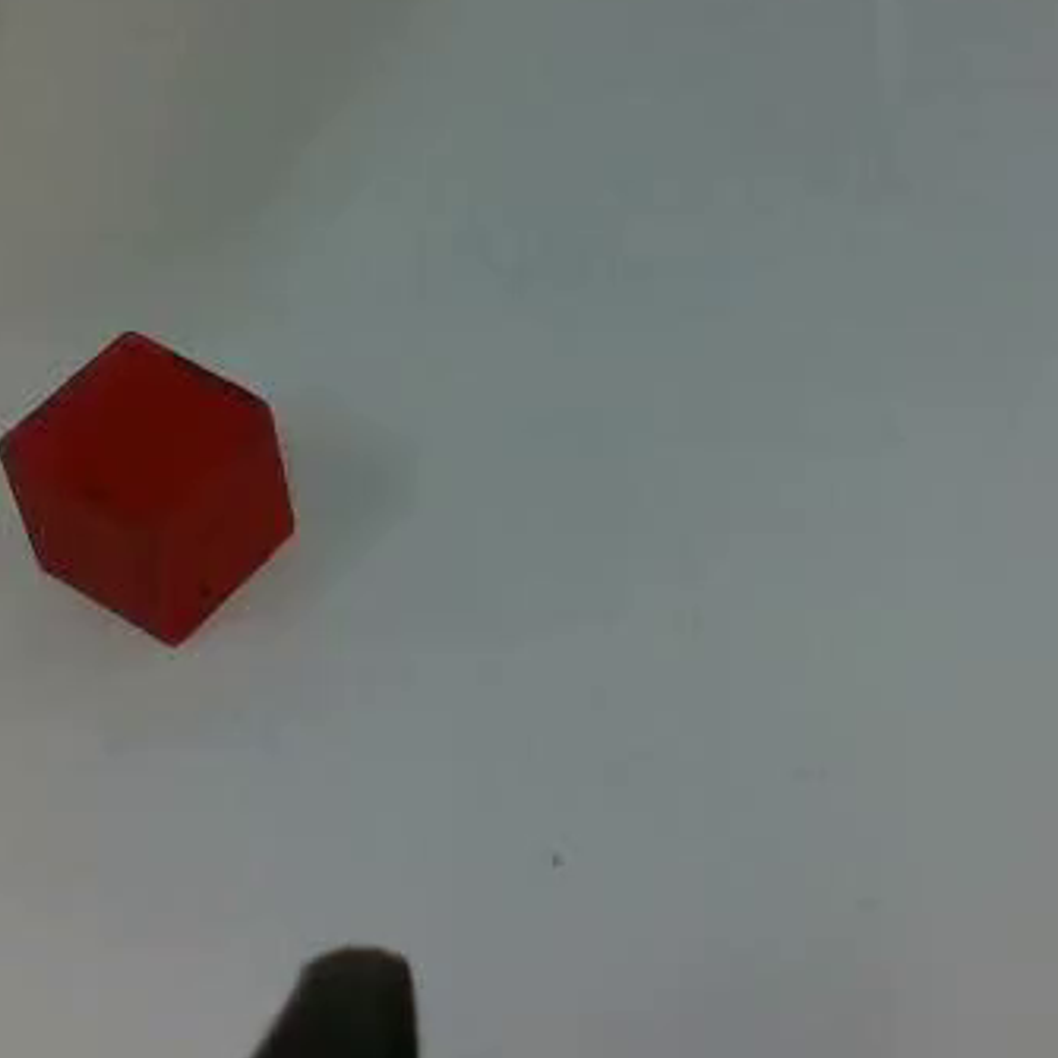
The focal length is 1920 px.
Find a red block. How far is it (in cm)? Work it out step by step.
Pixel: (146, 468)
Endpoints: (62, 390), (244, 579)
Size in the image = √((244 - 62)² + (579 - 390)²) = 262 px
Physical size ≈ 6.6 cm
Distance = focal length × physical size / size in the image = 1920 × 6.6 / 262 = 48.4 cm
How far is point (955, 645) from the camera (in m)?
0.481
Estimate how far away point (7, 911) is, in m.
0.445
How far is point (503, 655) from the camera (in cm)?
48.6
